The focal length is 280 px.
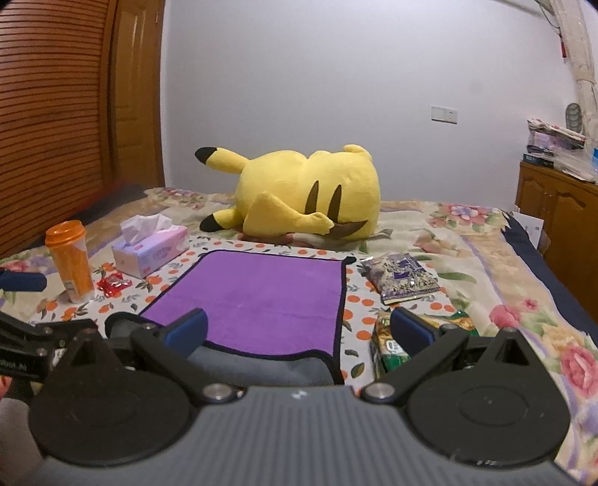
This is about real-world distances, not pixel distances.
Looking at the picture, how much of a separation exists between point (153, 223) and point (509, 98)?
2.010m

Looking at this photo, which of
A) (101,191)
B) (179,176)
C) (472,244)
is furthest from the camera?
(179,176)

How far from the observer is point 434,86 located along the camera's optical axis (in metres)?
1.336

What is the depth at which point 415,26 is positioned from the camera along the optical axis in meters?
1.199

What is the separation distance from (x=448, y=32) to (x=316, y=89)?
3.201ft

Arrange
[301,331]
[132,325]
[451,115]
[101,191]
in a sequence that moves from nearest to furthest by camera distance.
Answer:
[132,325], [301,331], [101,191], [451,115]

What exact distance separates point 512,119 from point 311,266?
1.757 m

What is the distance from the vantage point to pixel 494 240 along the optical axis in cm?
69.9

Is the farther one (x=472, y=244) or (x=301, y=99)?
(x=301, y=99)

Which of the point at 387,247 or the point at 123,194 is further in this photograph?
the point at 123,194

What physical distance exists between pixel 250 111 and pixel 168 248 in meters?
1.428

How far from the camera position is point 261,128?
5.515 ft

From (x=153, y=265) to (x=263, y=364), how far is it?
0.336 metres

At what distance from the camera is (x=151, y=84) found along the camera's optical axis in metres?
1.565

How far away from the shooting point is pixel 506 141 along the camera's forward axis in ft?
4.348

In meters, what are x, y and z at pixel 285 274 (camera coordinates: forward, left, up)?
(0.505, 0.027, -0.051)

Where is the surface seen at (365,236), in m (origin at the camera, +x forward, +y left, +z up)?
(0.696, -0.167, 0.025)

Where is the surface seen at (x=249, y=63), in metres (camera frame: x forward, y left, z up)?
(1.517, 0.330, 1.199)

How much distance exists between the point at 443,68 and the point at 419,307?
1620 millimetres

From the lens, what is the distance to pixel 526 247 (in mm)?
651

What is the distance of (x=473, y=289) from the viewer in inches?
18.45

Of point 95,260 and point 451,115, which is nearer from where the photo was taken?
point 95,260

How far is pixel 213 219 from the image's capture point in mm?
772
